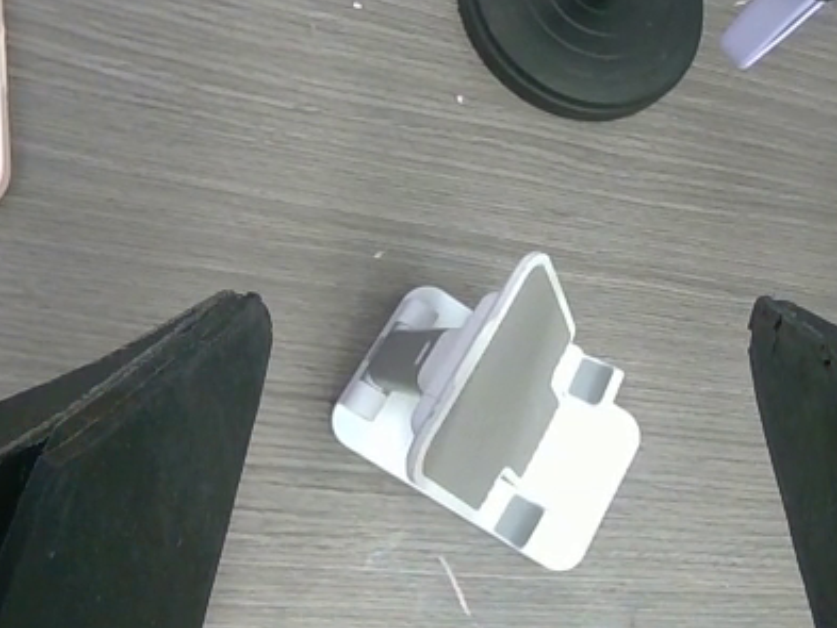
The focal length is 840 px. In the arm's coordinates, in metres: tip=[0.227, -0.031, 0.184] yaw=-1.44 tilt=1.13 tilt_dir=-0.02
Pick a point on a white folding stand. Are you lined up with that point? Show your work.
White folding stand: pixel (478, 405)
Going straight down, the gripper lands at: (382, 353)
Offset right in the picture ≈ 0.013 m
Offset up in the picture ≈ -0.017 m
Picture right, in the arm's axes = (cos(yaw), sin(yaw)) = (cos(-1.44), sin(-1.44)) = (0.130, -0.991)
Picture up, in the arm's axes = (-sin(yaw), cos(yaw)) = (0.991, 0.130)
Move = offset right · picture right + offset up · picture up = 0.013 · (0.130, -0.991) + (-0.017) · (0.991, 0.130) = (-0.015, -0.015) m
New position = tip + move = (0.227, -0.031) + (-0.015, -0.015) = (0.212, -0.046) m
Length of the move = √((-0.015)² + (-0.015)²) = 0.021 m
Lined up (within 0.02 m)? 0.021 ≥ 0.02, so no
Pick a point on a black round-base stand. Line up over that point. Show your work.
Black round-base stand: pixel (578, 54)
Going straight down, the gripper lands at: (382, 353)
Offset right in the picture ≈ 0.078 m
Offset up in the picture ≈ 0.123 m
Picture right, in the arm's axes = (cos(yaw), sin(yaw)) = (cos(-1.44), sin(-1.44)) = (0.130, -0.991)
Picture up, in the arm's axes = (-sin(yaw), cos(yaw)) = (0.991, 0.130)
Move = offset right · picture right + offset up · picture up = 0.078 · (0.130, -0.991) + 0.123 · (0.991, 0.130) = (0.132, -0.061) m
New position = tip + move = (0.227, -0.031) + (0.132, -0.061) = (0.359, -0.092) m
Length of the move = √(0.132² + (-0.061)²) = 0.145 m
Lined up already (within 0.02 m)? 0.145 ≥ 0.02, so no
